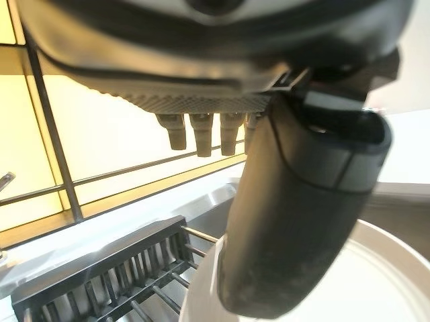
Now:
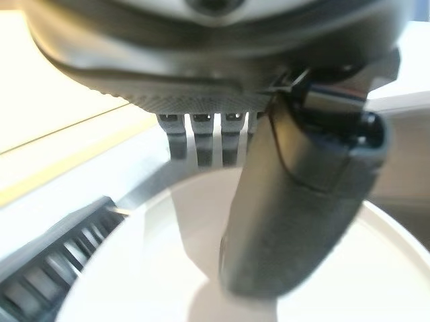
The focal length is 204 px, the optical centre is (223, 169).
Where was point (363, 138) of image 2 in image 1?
on the gripper
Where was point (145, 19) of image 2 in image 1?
on the gripper
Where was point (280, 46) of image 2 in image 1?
on the gripper
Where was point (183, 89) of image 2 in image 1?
on the gripper
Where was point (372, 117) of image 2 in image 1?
on the gripper
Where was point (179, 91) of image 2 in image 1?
on the gripper
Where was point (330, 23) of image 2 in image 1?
on the gripper
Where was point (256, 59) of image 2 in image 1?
on the gripper
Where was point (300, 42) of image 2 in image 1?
on the gripper
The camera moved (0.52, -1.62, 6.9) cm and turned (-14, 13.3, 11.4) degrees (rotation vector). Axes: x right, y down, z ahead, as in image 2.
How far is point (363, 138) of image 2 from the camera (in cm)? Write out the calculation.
Same point in image 1: it moves with the camera, so can't triangulate
Depth by eye ≈ 4.8 cm
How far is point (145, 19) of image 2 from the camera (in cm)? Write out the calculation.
Same point in image 1: it moves with the camera, so can't triangulate
Depth by eye ≈ 4.0 cm
